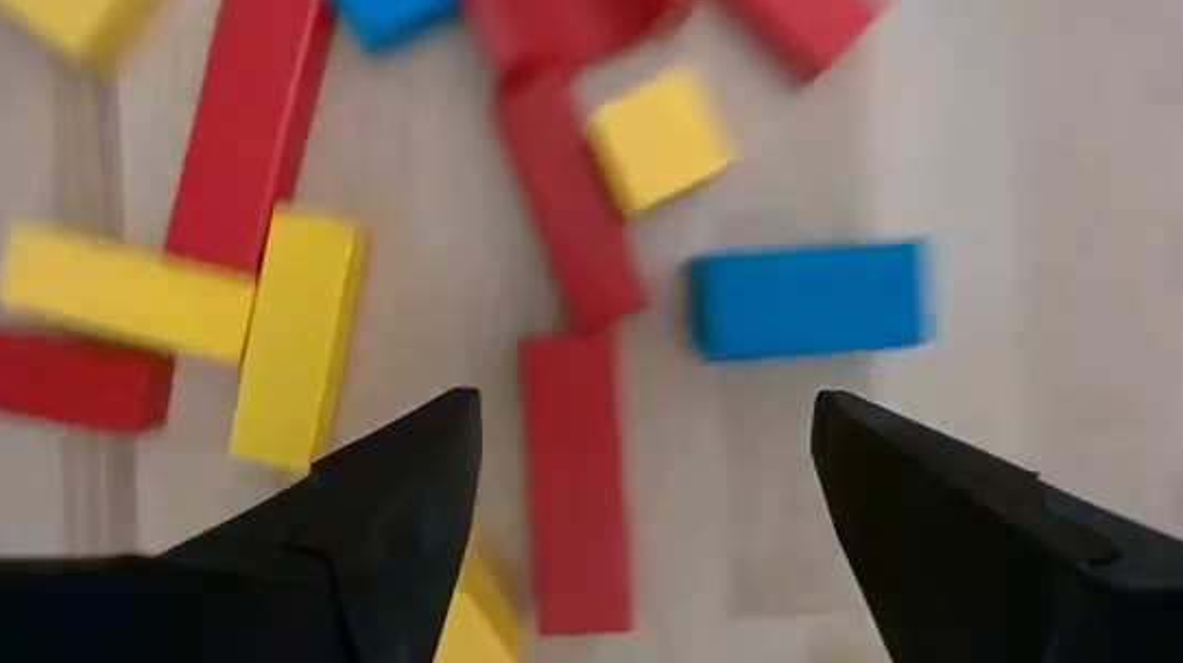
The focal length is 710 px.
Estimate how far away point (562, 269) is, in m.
0.21
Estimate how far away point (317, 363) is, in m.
0.21
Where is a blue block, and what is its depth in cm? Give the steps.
Position in the image: (808, 299)
Endpoints: (804, 250), (810, 354)
Size in pixels = √((810 - 804)² + (354 - 250)²) = 104 px
Physical size ≈ 2.9 cm
Distance from the camera = focal length × physical size / size in pixels = 710 × 2.9 / 104 = 19.8 cm
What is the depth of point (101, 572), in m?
0.04
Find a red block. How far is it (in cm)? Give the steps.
Position in the image: (566, 363)
Endpoints: (566, 338), (585, 632)
Size in pixels = √((585 - 566)² + (632 - 338)²) = 295 px
Physical size ≈ 8.9 cm
Distance from the camera = focal length × physical size / size in pixels = 710 × 8.9 / 295 = 21.4 cm
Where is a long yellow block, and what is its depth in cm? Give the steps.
Position in the image: (313, 258)
Endpoints: (274, 465), (321, 217)
Size in pixels = √((321 - 274)² + (465 - 217)²) = 252 px
Physical size ≈ 7.5 cm
Distance from the camera = focal length × physical size / size in pixels = 710 × 7.5 / 252 = 21.1 cm
